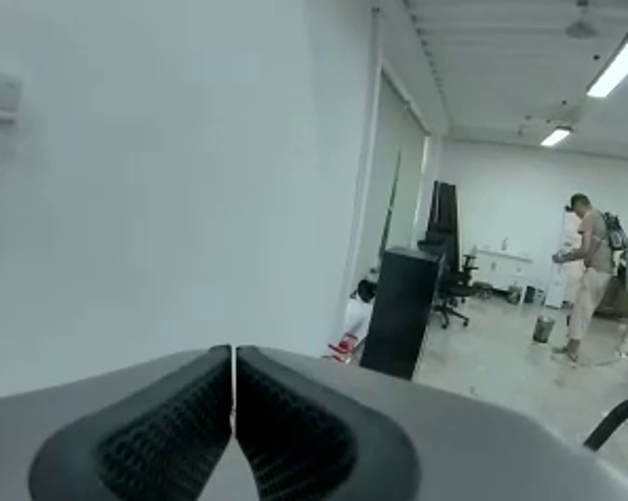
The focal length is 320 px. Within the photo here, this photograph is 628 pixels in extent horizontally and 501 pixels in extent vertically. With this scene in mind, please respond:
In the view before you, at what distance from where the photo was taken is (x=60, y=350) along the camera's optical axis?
1.947ft

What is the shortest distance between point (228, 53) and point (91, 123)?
1.623ft

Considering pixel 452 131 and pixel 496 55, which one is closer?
pixel 496 55

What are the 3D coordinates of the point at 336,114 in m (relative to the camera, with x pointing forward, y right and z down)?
(1.548, 0.134, -0.686)

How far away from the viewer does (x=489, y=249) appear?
5235mm

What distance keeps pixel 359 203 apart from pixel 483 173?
4069 mm

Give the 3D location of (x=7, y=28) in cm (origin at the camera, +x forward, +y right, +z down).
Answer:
(30.7, -53.6, -38.7)

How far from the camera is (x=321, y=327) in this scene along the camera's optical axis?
205.2cm

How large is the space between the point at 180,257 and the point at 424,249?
162.80 inches

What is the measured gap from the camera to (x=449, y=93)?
12.502ft

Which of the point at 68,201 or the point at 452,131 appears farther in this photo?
the point at 452,131

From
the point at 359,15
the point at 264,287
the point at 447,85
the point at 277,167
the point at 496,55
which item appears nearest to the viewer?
the point at 277,167

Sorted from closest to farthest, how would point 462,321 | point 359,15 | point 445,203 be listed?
1. point 359,15
2. point 462,321
3. point 445,203

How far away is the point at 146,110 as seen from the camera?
24.98 inches

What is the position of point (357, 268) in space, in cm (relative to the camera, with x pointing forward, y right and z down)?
(317.5, 41.9, 17.5)

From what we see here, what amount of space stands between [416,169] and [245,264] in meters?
4.143

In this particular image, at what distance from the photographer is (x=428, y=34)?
7.922 ft

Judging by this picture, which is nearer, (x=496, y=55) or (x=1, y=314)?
(x=1, y=314)

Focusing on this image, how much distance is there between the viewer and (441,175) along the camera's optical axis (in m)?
5.348

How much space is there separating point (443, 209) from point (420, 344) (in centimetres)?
338.6

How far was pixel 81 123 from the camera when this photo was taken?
0.503m

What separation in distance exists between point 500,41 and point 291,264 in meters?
2.631

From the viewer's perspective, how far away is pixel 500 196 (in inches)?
199.28
